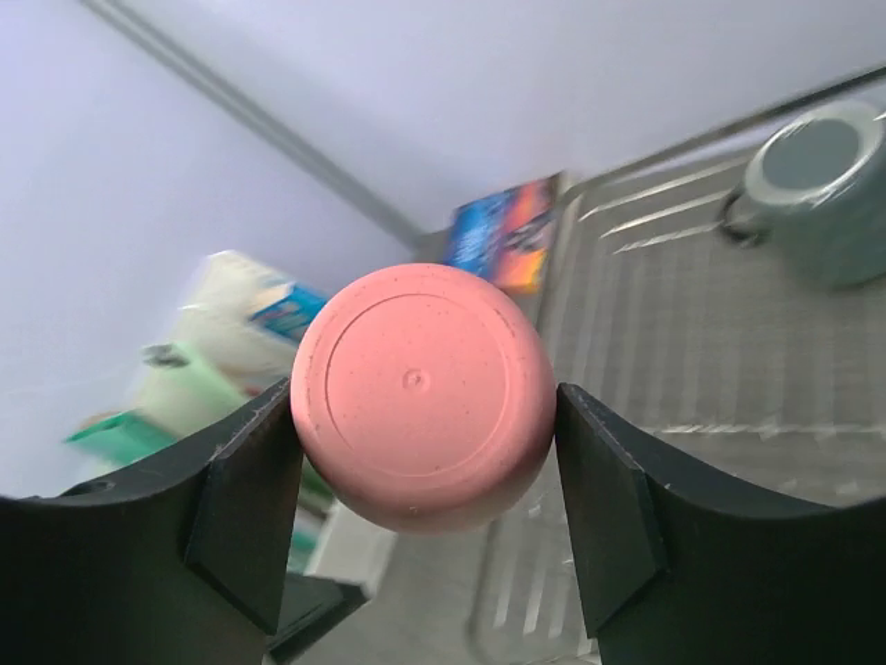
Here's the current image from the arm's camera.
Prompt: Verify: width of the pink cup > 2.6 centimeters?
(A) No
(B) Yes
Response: B

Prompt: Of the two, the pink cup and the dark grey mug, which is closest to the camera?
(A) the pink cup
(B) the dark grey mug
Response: A

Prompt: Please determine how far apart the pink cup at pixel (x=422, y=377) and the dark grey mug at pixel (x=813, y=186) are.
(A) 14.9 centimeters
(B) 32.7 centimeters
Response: B

